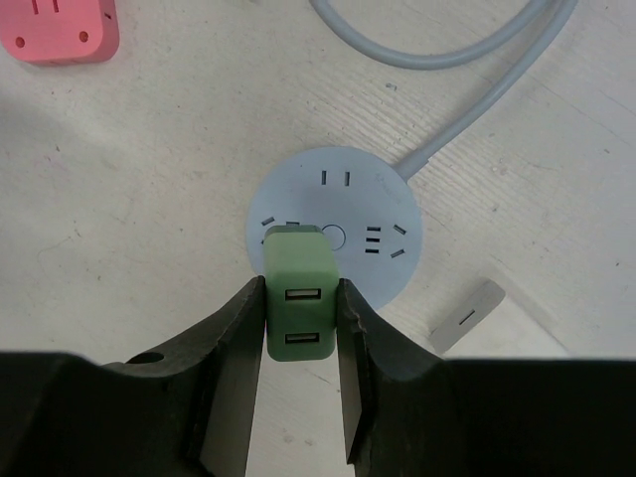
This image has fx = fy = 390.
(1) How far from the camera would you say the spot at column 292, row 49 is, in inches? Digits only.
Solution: 9
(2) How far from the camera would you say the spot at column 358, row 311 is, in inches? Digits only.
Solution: 4
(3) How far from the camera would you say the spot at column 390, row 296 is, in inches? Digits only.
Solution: 9
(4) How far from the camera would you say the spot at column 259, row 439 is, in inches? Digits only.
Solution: 11
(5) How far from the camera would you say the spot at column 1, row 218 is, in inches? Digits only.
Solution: 11
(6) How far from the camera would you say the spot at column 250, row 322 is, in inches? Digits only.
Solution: 4
